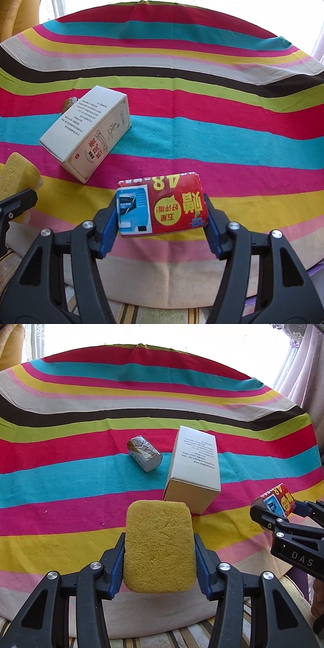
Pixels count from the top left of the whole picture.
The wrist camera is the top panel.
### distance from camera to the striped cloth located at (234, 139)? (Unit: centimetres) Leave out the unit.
19.3

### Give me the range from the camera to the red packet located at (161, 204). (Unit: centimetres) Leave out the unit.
9.5

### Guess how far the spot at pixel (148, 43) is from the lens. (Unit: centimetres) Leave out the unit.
33.4

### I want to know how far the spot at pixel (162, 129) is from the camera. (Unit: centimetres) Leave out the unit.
19.3

